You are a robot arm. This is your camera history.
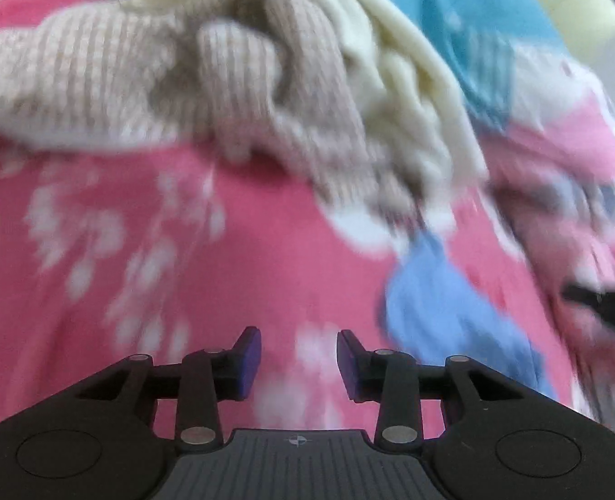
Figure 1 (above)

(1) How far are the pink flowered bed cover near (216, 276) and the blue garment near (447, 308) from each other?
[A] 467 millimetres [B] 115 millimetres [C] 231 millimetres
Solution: [C]
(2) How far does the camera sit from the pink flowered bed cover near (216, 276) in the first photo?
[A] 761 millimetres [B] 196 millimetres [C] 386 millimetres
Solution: [B]
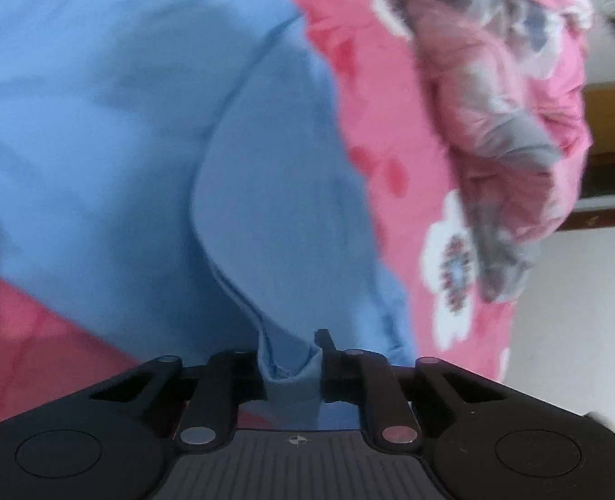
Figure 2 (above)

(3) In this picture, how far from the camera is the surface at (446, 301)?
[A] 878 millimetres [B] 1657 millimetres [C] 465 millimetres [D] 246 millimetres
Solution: [C]
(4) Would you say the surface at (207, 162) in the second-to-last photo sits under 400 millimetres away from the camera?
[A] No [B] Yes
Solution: [B]
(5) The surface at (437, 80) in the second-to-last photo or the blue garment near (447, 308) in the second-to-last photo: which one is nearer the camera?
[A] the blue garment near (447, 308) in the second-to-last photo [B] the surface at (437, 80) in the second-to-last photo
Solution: [B]
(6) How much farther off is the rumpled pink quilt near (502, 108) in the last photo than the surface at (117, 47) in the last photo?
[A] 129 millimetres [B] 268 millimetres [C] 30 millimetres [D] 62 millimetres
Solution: [B]
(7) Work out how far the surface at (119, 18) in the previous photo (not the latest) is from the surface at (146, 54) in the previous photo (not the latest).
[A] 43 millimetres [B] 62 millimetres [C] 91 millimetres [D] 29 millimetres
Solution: [A]
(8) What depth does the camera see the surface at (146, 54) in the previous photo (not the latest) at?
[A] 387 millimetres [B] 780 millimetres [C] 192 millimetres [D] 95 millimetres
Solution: [C]
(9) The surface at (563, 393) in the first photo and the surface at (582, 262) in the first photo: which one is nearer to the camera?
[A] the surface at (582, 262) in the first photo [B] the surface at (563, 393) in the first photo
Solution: [B]
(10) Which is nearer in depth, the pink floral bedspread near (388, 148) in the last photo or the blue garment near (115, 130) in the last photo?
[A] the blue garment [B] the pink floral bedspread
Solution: [A]
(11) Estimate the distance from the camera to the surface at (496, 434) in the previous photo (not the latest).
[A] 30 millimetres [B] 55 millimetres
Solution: [B]
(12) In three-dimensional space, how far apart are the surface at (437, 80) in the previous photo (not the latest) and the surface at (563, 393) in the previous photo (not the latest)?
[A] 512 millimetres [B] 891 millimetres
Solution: [A]
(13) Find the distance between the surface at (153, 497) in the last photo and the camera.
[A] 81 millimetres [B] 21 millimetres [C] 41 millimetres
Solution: [C]
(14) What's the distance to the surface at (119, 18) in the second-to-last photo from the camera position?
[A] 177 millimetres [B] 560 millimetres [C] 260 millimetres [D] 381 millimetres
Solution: [A]
